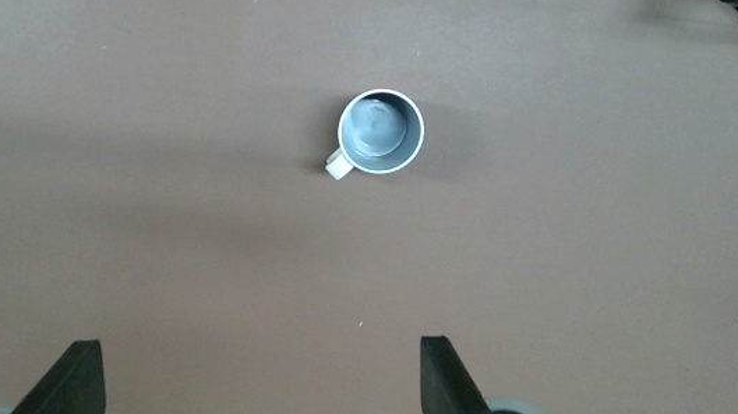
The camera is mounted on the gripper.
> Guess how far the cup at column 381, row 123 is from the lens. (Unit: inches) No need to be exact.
24 in
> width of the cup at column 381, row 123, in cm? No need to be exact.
9 cm
